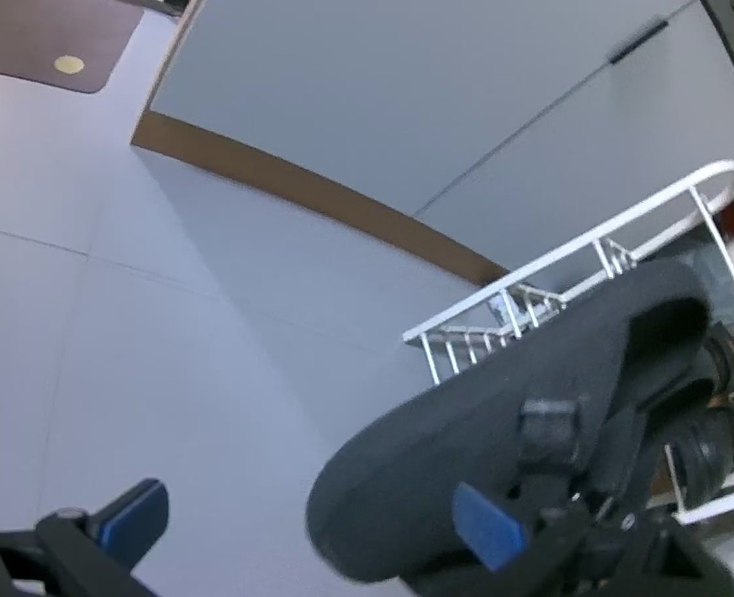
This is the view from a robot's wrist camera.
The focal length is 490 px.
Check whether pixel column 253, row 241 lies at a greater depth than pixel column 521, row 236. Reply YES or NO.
NO
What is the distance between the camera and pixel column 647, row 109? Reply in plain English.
About 638 millimetres.
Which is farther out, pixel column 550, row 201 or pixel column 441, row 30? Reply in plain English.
Farther: pixel column 550, row 201
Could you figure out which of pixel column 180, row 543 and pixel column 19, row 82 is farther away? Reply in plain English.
Pixel column 19, row 82 is the farther one.
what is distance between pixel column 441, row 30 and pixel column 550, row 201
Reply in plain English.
About 406 millimetres, straight-line.
